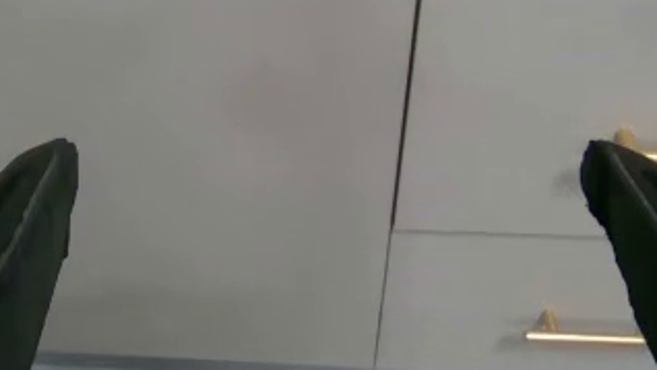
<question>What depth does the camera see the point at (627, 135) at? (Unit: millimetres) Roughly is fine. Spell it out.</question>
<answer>four hundred seventy-four millimetres</answer>
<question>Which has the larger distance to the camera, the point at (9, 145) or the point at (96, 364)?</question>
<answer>the point at (96, 364)</answer>
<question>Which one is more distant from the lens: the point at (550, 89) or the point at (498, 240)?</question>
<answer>the point at (498, 240)</answer>
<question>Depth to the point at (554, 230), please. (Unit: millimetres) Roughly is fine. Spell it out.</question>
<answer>five hundred fifty-one millimetres</answer>
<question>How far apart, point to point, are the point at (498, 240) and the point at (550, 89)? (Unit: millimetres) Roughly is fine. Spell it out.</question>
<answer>one hundred fifty-five millimetres</answer>
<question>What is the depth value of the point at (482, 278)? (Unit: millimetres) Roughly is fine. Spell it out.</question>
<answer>five hundred ninety-eight millimetres</answer>
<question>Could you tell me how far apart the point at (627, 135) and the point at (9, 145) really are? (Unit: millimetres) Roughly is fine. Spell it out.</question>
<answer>four hundred fifty-two millimetres</answer>
